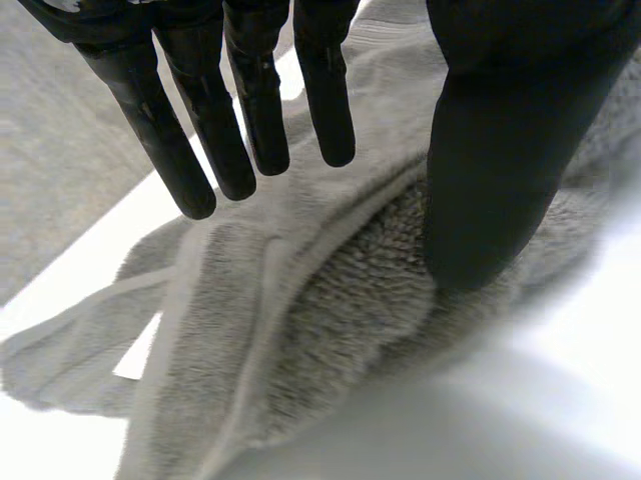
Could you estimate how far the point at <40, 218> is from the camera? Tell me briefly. Depth: 60.4 cm.
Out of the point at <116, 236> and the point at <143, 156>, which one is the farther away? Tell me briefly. That's the point at <143, 156>.
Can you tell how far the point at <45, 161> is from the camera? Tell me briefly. I'd say 59.7 cm.
